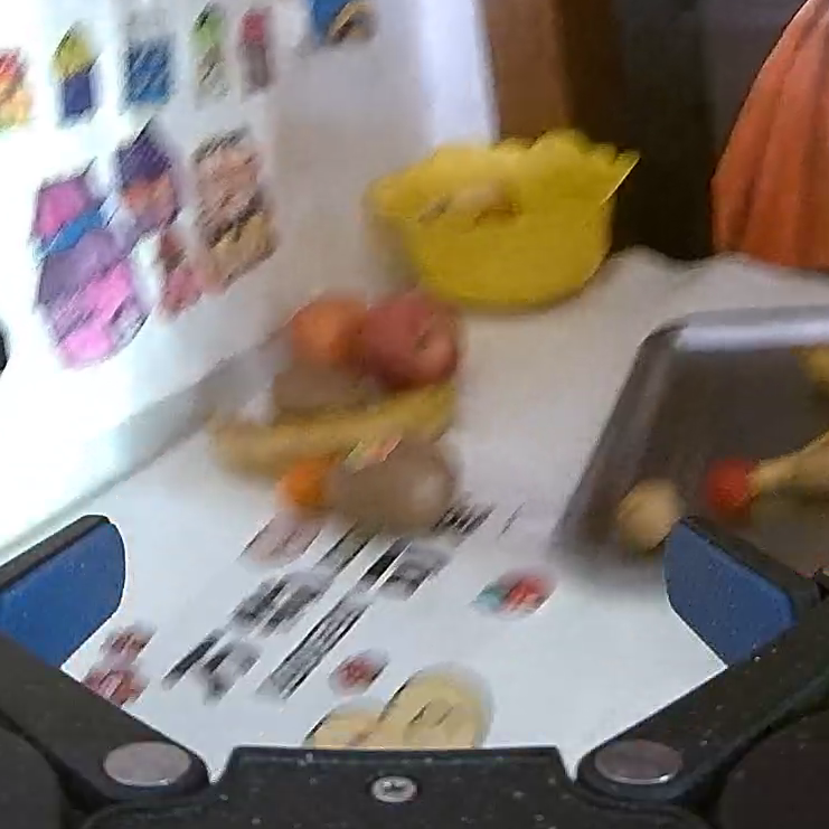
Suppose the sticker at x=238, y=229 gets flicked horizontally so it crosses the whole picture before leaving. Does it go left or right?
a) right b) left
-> a) right
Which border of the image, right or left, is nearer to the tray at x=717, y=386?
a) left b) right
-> b) right
